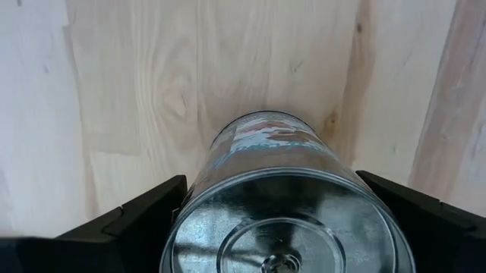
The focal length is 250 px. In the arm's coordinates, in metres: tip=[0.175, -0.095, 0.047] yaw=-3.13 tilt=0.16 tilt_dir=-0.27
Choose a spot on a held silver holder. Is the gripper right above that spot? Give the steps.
Held silver holder: pixel (285, 228)
Where the gripper would land: (267, 182)
Gap right in the image ≈ 0.007 m
Gap up in the image ≈ 0.007 m (measured in the arm's xy plane; from this camera angle, the point appears below the landing spot)
Image right, in the arm's axes = (cos(yaw), sin(yaw)) = (cos(-3.13), sin(-3.13)) = (-1.000, -0.012)
Image up, in the arm's axes = (-sin(yaw), cos(yaw)) = (0.012, -1.000)
Move = gap right × image right + gap up × image up = 0.007 × (-1.000, -0.012) + 0.007 × (0.012, -1.000) = (-0.007, -0.007) m
Target = tip + move = (0.175, -0.095) + (-0.007, -0.007) = (0.168, -0.102) m
Distance to move = √((-0.007)² + (-0.007)²) = 0.010 m
Lined up (within 0.02 m)? 0.010 < 0.02, so yes
